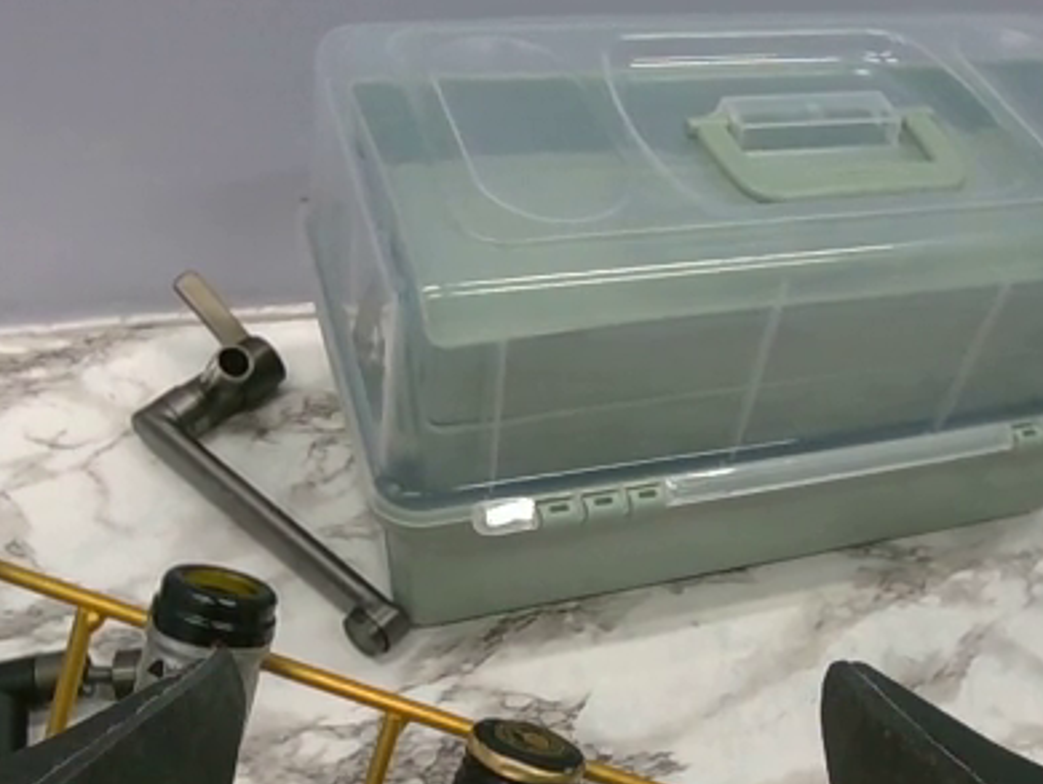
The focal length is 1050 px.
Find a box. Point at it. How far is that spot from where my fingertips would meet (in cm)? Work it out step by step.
Where the fingertips would meet: at (530, 686), depth ≈ 14.9 cm
Box: at (691, 298), depth ≈ 39.1 cm
Forward = object depth − fingertip depth = 39.1 − 14.9 = 24.2 cm
Right of the fingertips ≈ 4.9 cm
Down from the fingertips ≈ -11.4 cm
Distance = √(forward² + right² + down²) = √(24.2² + 4.9² + (-11.4)²) = 27.2 cm
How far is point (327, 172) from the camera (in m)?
0.455
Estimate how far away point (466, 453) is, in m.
0.414
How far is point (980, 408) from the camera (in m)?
0.496
